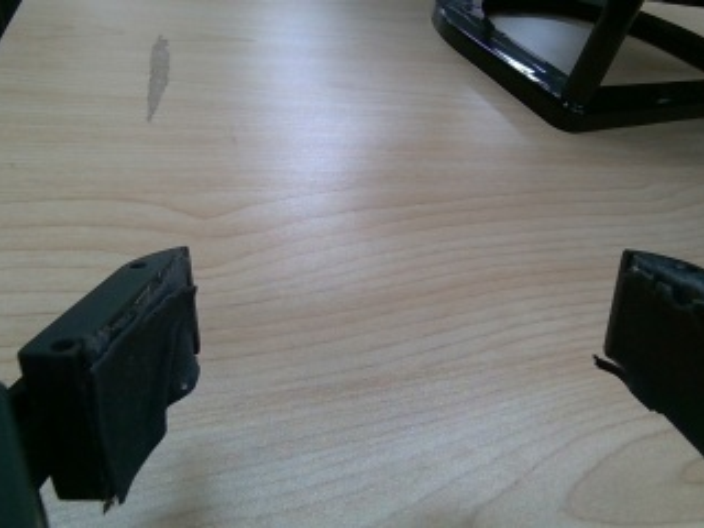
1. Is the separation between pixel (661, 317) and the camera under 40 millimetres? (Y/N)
N
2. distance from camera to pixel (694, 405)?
~77 millimetres
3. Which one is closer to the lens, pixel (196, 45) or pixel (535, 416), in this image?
pixel (535, 416)
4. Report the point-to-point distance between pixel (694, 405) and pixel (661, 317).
~15 millimetres
